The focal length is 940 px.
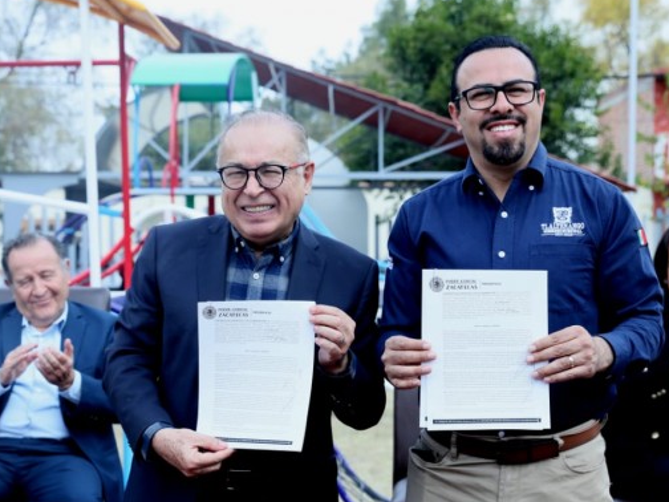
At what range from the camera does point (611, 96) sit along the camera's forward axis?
3420 cm

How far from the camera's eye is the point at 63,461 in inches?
143

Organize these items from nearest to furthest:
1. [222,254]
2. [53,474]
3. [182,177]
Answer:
[222,254] → [53,474] → [182,177]

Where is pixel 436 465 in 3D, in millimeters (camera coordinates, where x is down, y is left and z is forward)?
(600, -284, 2609)

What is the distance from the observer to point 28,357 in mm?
3535

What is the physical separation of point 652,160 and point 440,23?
724cm

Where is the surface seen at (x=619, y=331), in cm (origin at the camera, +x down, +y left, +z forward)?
(21, -73, 241)

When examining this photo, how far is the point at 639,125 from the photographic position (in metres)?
30.5

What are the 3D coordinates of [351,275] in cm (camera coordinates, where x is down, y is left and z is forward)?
(6, -4, 240)

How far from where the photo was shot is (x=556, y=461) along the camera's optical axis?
2.51 metres

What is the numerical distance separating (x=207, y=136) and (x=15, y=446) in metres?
22.7

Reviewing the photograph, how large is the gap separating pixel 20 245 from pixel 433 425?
7.72 ft

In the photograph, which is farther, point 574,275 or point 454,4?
point 454,4

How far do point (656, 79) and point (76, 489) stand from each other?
28.0 meters

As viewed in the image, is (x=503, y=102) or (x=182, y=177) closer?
(x=503, y=102)

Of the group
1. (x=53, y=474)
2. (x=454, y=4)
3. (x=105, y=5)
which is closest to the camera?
(x=53, y=474)

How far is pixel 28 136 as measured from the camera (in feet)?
98.3

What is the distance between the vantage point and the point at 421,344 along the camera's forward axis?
2249mm

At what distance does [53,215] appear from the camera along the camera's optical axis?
1319cm

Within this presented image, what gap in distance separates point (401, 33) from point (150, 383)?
60.3 ft

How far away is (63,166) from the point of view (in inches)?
1170

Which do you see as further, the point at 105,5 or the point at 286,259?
the point at 105,5

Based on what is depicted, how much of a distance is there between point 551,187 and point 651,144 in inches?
1006
